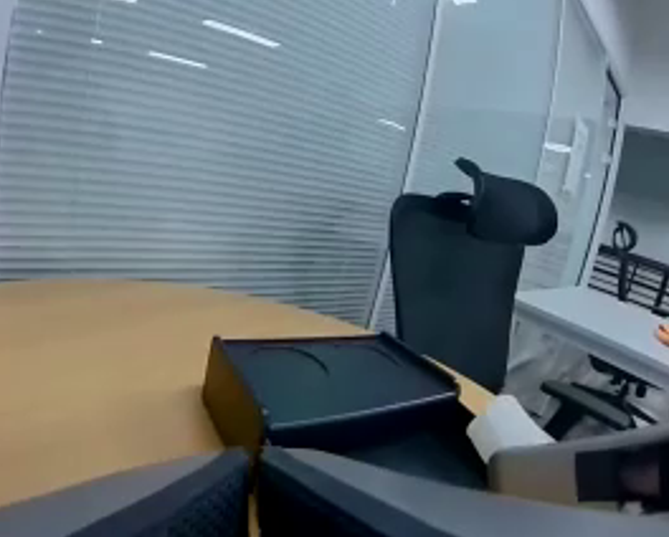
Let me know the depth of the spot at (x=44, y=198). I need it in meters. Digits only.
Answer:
0.530
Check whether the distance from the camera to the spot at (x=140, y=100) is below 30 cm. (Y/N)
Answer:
N
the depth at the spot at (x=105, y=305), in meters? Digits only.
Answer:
0.528
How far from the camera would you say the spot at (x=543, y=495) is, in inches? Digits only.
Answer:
5.7
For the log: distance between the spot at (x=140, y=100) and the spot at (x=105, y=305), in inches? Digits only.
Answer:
14.9
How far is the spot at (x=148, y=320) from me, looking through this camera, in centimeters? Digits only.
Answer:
51.9
